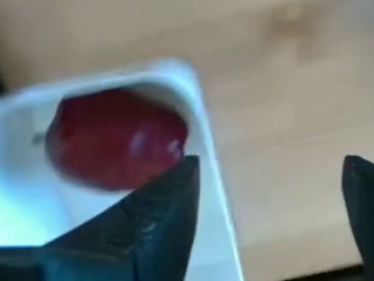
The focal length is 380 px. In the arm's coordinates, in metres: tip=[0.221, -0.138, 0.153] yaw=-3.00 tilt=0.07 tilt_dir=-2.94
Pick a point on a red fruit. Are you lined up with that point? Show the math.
Red fruit: pixel (116, 137)
Going straight down, the gripper lands at: (233, 51)
Error right in the picture ≈ -0.070 m
Error up in the picture ≈ -0.033 m
Picture right, in the arm's axes = (cos(yaw), sin(yaw)) = (cos(-3.00), sin(-3.00)) = (-0.990, -0.141)
Picture up, in the arm's axes = (-sin(yaw), cos(yaw)) = (0.141, -0.990)
Move = error right × picture right + error up × picture up = -0.070 × (-0.990, -0.141) + (-0.033) × (0.141, -0.990) = (0.065, 0.043) m
New position = tip + move = (0.221, -0.138) + (0.065, 0.043) = (0.286, -0.095) m
Length of the move = √(0.065² + 0.043²) = 0.078 m
Lined up (within 0.02 m)? 0.078 ≥ 0.02, so no
